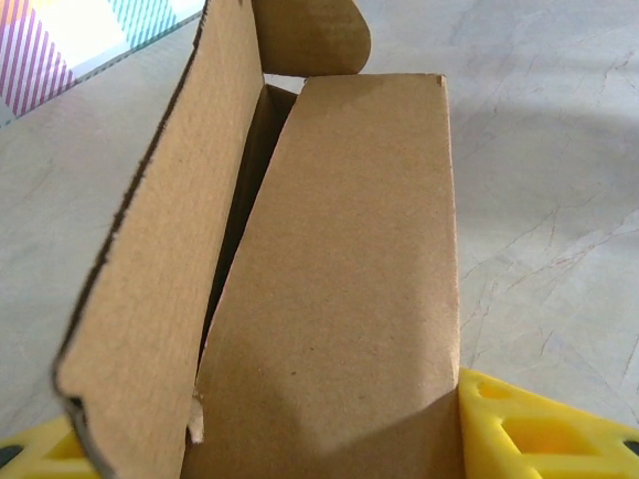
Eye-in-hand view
Q1. Tell me how far into the scene pixel [12, 295] sits, measured from the camera. No need to be exact. Write numbers in words.
A1. thirty-one centimetres

Q2. Between pixel [461, 52] and pixel [467, 366], how far is it? No need to be exact. Write numbers in words.
A2. thirty-six centimetres

Q3. how far away is pixel [467, 366] from the camera in this shot
No need to be exact. Write numbers in words.
A3. twenty-four centimetres

Q4. What is the distance between the camera and the box at [333, 300]? No need to be exact. Write numbers in words.
A4. nine centimetres

